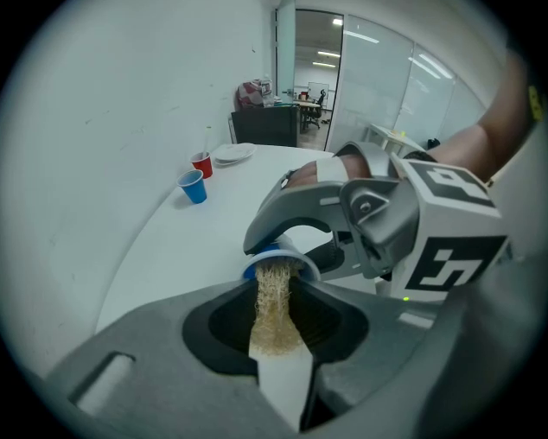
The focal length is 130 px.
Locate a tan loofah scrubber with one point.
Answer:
[274,308]

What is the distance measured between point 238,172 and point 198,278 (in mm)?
361

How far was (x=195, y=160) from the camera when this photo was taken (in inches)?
15.35

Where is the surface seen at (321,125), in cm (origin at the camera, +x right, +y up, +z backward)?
(162.0, 316.8, -369.0)

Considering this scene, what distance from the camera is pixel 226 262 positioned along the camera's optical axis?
0.821 feet

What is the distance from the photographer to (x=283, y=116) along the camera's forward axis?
60.0cm

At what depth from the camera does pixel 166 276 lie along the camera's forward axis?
0.222 m

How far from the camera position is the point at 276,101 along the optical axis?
69.7 centimetres

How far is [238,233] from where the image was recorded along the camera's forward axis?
0.291 meters

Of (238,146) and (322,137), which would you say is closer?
(238,146)

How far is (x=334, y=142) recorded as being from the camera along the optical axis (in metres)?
2.020

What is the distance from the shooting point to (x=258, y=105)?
68.0 centimetres

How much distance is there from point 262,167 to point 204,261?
14.50 inches

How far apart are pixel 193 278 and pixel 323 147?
10.494ft

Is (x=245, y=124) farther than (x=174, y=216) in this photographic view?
Yes

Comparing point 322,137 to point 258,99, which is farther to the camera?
point 322,137

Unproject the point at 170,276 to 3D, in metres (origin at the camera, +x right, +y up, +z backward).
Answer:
(-0.218, -0.121, -0.224)

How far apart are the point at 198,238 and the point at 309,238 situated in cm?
25.4
